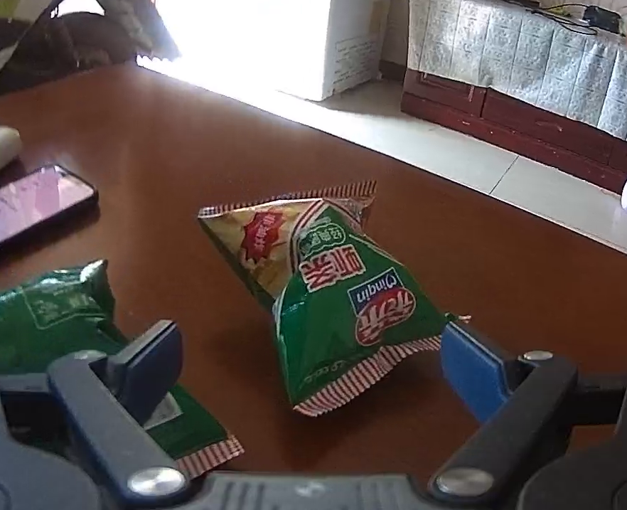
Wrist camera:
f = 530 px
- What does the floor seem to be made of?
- Pale, glossy tiles
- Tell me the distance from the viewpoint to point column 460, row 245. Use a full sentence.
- Seen from the camera, point column 460, row 245 lies at a depth of 40.8 centimeters.
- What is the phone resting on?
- The brown table
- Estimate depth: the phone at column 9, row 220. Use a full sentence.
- From the viewpoint of this photo, the phone at column 9, row 220 is 34.4 centimeters away.
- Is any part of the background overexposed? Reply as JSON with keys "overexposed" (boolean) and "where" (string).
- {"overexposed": true, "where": "top, left of centre"}
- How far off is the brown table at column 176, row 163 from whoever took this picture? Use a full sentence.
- The camera is separated from the brown table at column 176, row 163 by 46.6 centimeters.
